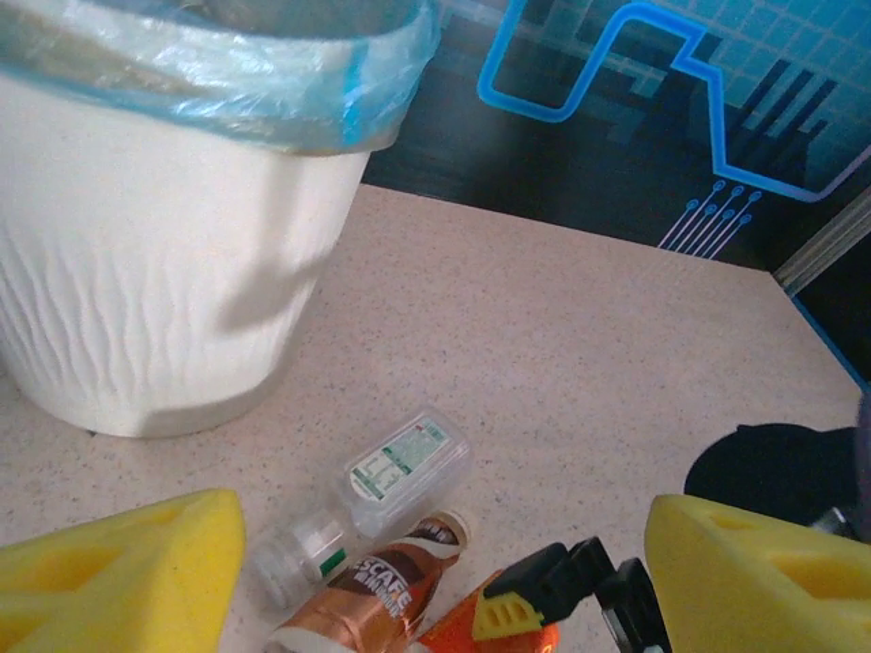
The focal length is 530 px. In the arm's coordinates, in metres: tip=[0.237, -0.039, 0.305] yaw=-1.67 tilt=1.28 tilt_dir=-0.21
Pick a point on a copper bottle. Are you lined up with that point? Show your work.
Copper bottle: at (374, 585)
Where the gripper would land if lowered straight down: below the picture
Offset right in the picture ~ 0.046 m
Offset up in the picture ~ 0.069 m
Picture right, in the arm's axes = (cos(yaw), sin(yaw)) = (cos(-1.67), sin(-1.67)) = (-0.099, -0.995)
Picture up, in the arm's axes = (-sin(yaw), cos(yaw)) = (0.995, -0.099)
Move = offset right * picture right + offset up * picture up = 0.046 * (-0.099, -0.995) + 0.069 * (0.995, -0.099) = (0.064, -0.053) m
New position = tip + move = (0.237, -0.039) + (0.064, -0.053) = (0.301, -0.092) m
Distance to move = sqrt(0.064**2 + (-0.053)**2) = 0.083 m
Lined up (within 0.02 m)? 0.083 >= 0.02, so no
